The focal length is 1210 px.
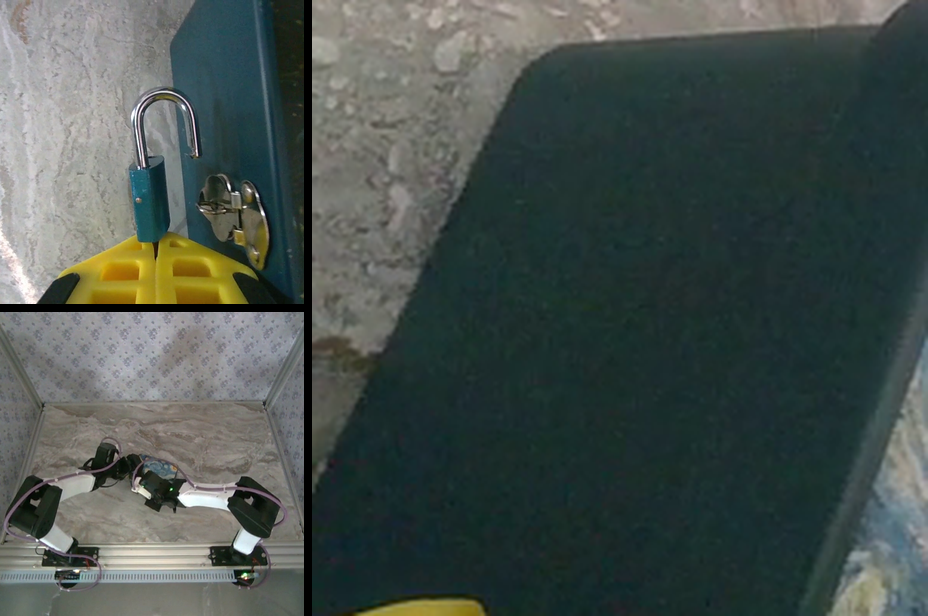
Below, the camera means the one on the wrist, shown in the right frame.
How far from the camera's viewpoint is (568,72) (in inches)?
5.62

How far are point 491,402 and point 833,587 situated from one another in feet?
0.155

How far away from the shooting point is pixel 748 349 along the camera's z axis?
9.8 cm

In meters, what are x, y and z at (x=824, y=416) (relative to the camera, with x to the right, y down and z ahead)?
(0.015, 0.008, 0.089)

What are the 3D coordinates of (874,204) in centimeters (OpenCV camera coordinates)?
(2.0, -0.8, 9.4)

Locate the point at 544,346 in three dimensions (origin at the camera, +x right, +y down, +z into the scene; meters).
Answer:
(-0.007, 0.004, 0.120)

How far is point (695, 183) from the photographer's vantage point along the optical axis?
0.371ft

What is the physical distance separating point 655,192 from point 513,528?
3.3 cm

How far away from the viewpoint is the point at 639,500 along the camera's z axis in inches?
3.93

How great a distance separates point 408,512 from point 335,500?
0.050 ft

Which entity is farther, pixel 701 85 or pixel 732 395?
pixel 701 85

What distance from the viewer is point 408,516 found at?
12.5cm

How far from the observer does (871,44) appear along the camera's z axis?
0.340ft

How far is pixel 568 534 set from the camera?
0.345ft

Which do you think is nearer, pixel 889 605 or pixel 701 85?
pixel 889 605

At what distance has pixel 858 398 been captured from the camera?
8.8 centimetres

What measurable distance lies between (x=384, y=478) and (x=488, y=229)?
28mm

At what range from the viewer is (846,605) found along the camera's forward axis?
86 mm

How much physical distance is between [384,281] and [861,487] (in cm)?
7.6

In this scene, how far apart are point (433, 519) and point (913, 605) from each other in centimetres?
5.0
